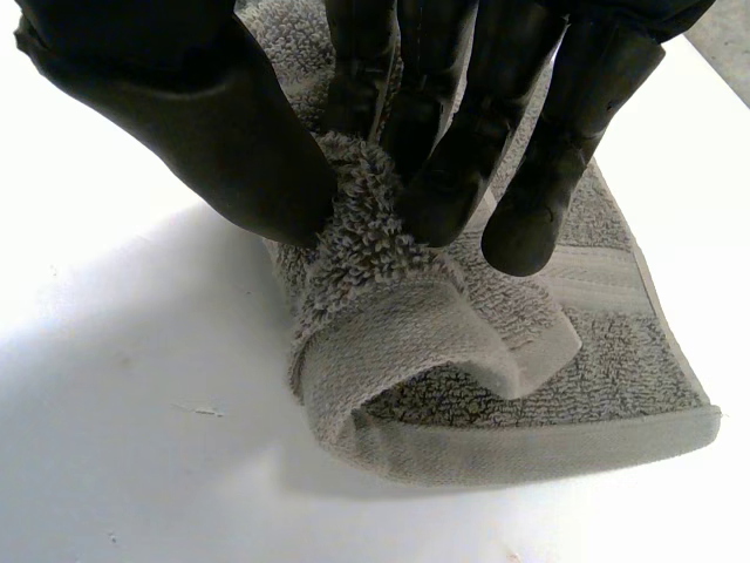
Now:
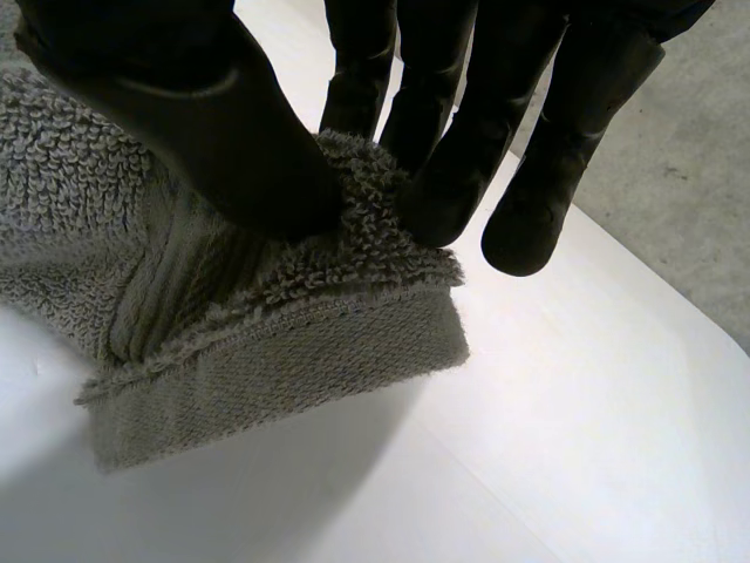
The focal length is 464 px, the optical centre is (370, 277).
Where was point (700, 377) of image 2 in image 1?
out of view
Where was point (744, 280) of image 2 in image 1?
out of view
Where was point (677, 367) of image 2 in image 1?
out of view
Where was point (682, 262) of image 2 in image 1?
out of view
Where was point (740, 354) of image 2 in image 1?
out of view
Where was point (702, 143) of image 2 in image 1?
out of view
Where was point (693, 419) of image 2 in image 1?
out of view
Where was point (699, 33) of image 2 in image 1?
out of view
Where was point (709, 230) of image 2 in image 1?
out of view
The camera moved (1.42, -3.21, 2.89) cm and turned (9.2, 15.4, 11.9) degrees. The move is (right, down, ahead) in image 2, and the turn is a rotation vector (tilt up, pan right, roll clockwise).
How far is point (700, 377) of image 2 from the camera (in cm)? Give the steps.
In image 1: out of view, so can't triangulate
Estimated depth ≈ 45.4 cm
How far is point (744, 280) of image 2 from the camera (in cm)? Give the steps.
In image 1: out of view, so can't triangulate
Estimated depth ≈ 58.5 cm
